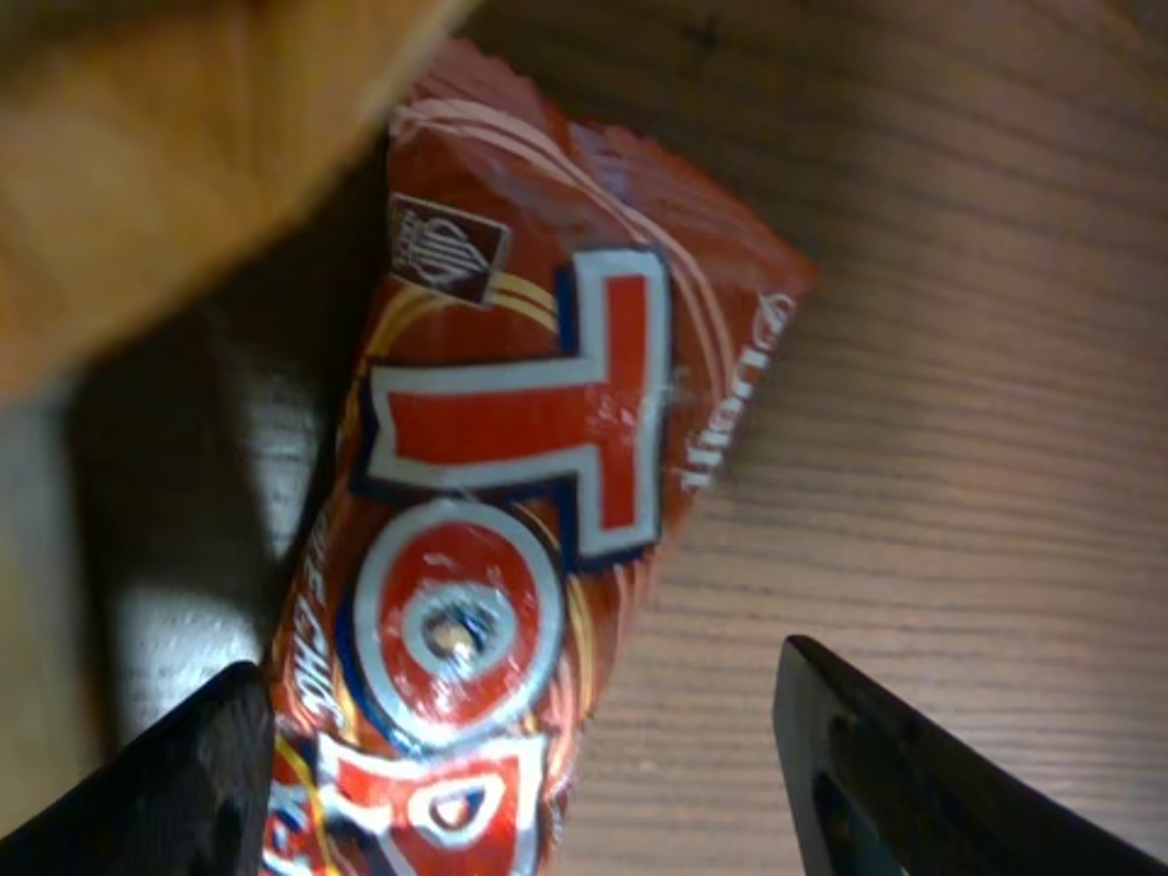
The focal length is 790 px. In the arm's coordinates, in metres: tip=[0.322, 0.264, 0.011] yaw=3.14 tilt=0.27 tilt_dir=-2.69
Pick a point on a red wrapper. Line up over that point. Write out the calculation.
Red wrapper: at (507, 509)
Spot straight below the gripper: (497, 724)
Gap right in the image ≈ 0.002 m
Gap up in the image ≈ 0.027 m
Image right, in the arm's axes = (cos(yaw), sin(yaw)) = (cos(3.14), sin(3.14)) = (-1.000, 0.002)
Image up, in the arm's axes = (-sin(yaw), cos(yaw)) = (-0.002, -1.000)
Move = gap right × image right + gap up × image up = 0.002 × (-1.000, 0.002) + 0.027 × (-0.002, -1.000) = (-0.002, -0.027) m
New position = tip + move = (0.322, 0.264) + (-0.002, -0.027) = (0.320, 0.237) m
Distance to move = √((-0.002)² + (-0.027)²) = 0.027 m
Lined up before the move (within 0.02 m)? 0.027 ≥ 0.02, so no
